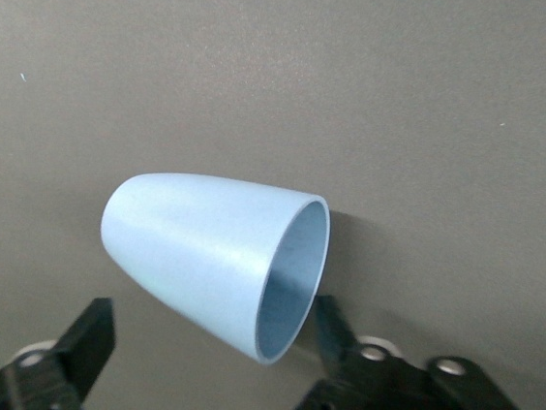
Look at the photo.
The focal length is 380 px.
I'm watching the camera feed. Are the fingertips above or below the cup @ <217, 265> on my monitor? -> below
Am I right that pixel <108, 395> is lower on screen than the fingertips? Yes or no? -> yes
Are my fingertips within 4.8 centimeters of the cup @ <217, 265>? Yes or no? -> yes
